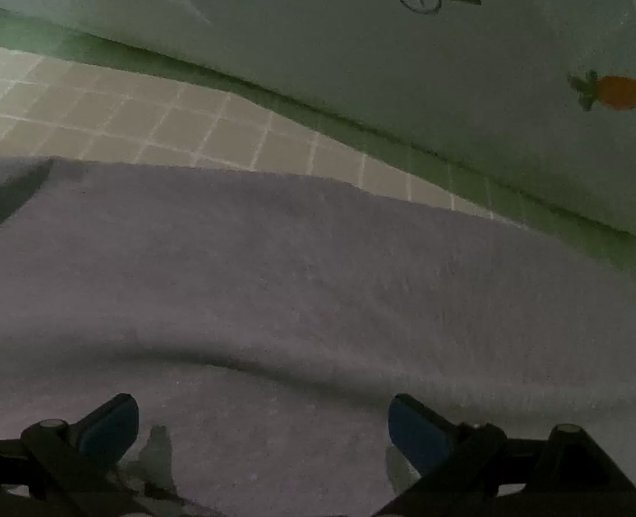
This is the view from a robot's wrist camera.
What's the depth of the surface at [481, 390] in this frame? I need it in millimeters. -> around 241 millimeters
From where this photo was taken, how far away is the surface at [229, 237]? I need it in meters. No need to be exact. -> around 0.25 meters
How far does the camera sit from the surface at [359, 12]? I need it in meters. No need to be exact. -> around 0.24 meters
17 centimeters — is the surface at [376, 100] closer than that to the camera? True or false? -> false
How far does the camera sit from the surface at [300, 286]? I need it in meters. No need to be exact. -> around 0.25 meters
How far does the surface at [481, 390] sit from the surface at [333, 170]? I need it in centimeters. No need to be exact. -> around 18 centimeters
